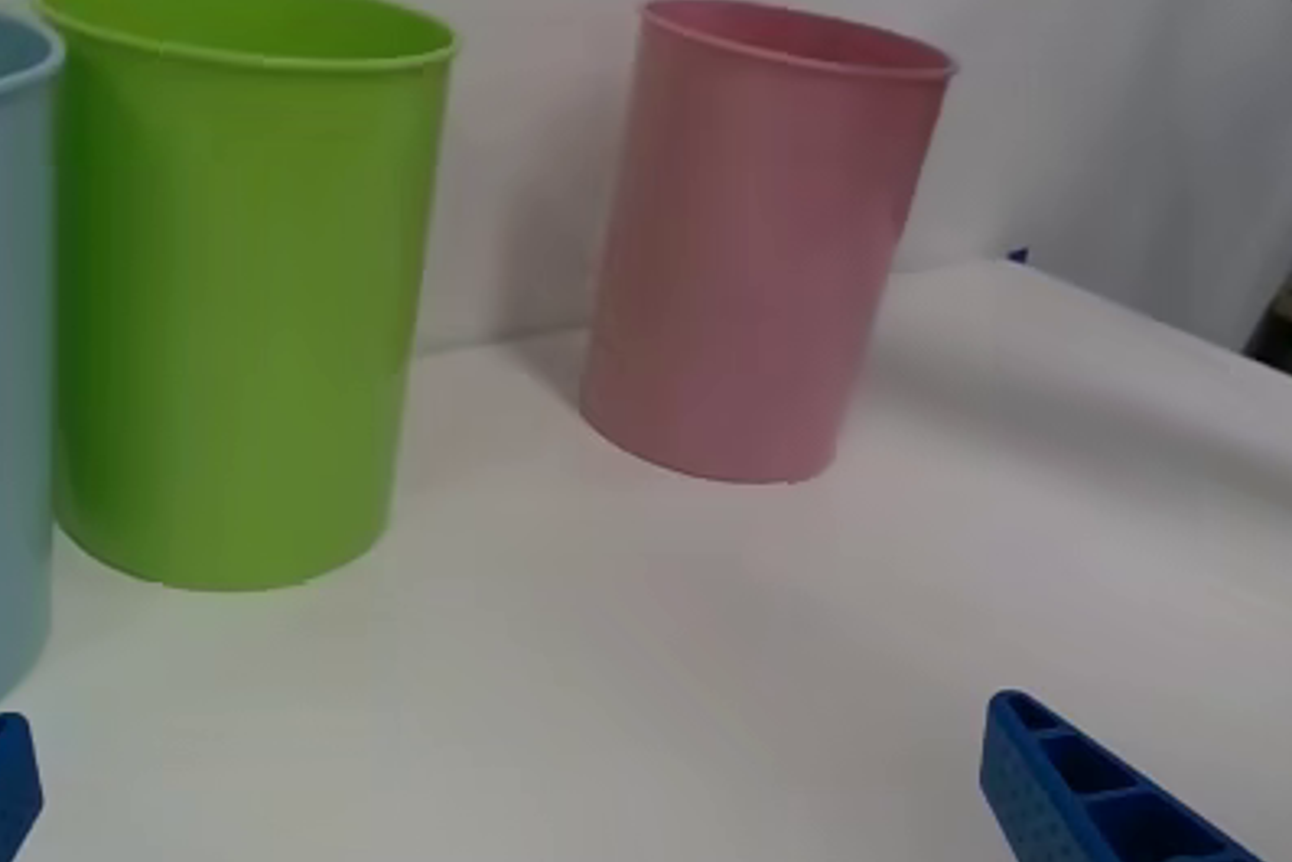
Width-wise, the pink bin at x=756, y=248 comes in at 13.9 cm.
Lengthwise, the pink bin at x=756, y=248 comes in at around 25.0 cm.
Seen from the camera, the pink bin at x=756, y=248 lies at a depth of 58.6 cm.
